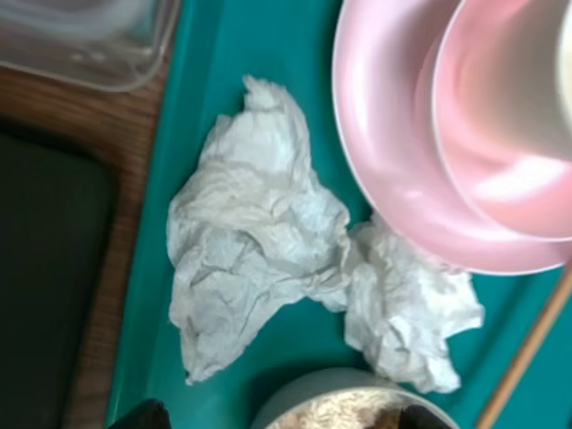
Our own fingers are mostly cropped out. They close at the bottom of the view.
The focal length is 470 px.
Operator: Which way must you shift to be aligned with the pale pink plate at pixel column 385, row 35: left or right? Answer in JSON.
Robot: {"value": "right"}
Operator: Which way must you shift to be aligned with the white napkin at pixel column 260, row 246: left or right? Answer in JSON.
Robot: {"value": "left"}
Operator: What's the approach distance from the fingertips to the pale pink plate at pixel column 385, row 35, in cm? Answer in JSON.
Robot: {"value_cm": 16.4}
